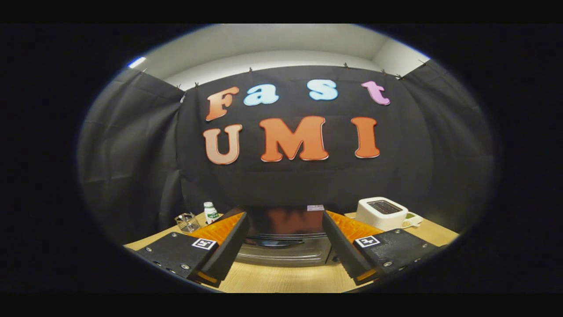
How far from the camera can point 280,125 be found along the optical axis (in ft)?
2.41

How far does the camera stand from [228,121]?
2.536 feet

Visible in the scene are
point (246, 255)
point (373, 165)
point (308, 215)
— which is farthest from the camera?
point (373, 165)

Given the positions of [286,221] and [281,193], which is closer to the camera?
[286,221]

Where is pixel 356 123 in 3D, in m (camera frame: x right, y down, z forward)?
(0.382, -0.251, 0.686)

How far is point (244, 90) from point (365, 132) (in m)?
0.76

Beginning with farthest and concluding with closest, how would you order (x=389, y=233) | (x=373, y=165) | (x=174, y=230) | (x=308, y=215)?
(x=373, y=165)
(x=174, y=230)
(x=308, y=215)
(x=389, y=233)

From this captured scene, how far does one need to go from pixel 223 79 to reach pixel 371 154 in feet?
3.58

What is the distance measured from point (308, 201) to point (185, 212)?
875 millimetres

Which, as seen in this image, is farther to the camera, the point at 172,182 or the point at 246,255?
the point at 172,182

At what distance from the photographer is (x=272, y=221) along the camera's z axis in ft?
1.08

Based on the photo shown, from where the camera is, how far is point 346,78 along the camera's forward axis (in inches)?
26.43

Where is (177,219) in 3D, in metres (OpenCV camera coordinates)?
(-0.454, 0.263, 0.432)

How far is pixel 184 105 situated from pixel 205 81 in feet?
1.03

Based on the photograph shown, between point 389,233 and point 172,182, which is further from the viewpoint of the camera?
point 172,182

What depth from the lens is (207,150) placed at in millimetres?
802

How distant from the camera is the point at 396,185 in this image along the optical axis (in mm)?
674

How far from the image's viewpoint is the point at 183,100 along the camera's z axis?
81.7 cm

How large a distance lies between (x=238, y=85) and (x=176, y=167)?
0.77 m

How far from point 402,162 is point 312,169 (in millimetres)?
572

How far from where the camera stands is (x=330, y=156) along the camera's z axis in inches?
28.09

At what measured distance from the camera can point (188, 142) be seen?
2.688 ft

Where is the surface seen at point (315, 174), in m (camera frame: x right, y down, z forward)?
(0.153, 0.060, 0.729)
